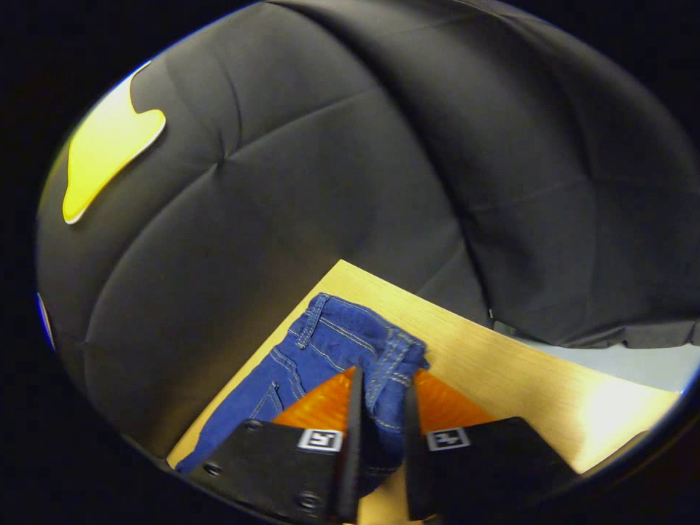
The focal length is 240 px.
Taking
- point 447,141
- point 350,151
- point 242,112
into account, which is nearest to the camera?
point 242,112

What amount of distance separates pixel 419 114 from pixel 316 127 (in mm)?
225

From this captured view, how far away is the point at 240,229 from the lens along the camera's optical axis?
0.21 metres

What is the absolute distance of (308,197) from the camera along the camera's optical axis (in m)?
0.24

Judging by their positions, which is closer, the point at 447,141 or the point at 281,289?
the point at 281,289

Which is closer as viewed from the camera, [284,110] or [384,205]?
[284,110]

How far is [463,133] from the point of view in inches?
13.28

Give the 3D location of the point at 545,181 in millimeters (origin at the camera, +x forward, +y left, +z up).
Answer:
(313, -380, 189)

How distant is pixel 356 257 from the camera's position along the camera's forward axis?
0.31 m

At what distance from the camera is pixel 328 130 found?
234mm

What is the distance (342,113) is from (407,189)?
167 millimetres

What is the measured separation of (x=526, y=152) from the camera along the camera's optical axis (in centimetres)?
29.7

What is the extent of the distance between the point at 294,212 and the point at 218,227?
0.08 metres

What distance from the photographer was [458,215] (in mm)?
447

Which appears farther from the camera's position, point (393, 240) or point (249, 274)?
point (393, 240)

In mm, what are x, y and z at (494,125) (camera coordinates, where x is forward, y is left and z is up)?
(295, -254, 294)

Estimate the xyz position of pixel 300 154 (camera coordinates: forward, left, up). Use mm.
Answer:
(224, 57, 132)

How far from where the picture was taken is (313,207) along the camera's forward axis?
0.821ft

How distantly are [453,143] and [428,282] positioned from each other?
1.043 feet

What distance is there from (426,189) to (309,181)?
0.22 meters

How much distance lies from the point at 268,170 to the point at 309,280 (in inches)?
5.79

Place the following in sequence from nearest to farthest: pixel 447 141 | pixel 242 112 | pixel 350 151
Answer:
pixel 242 112, pixel 350 151, pixel 447 141

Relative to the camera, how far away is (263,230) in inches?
8.71
